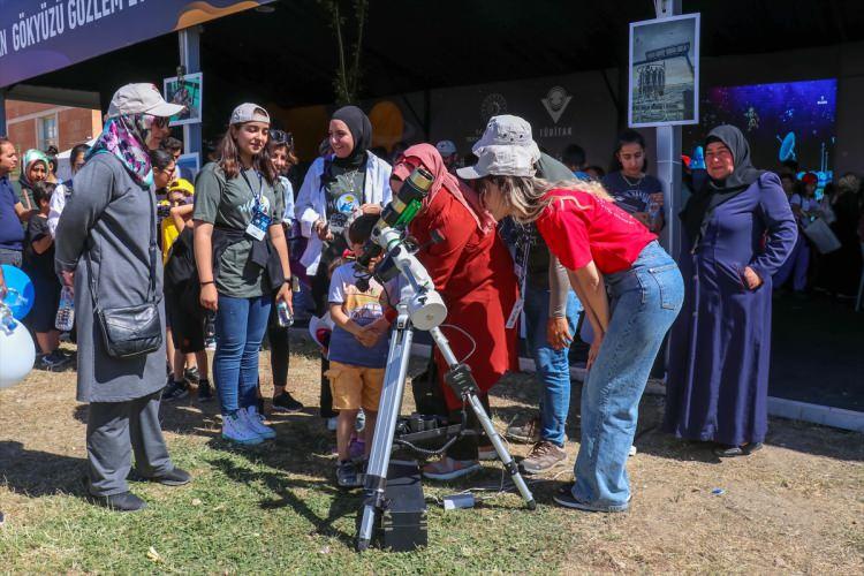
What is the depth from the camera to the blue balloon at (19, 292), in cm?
355.3
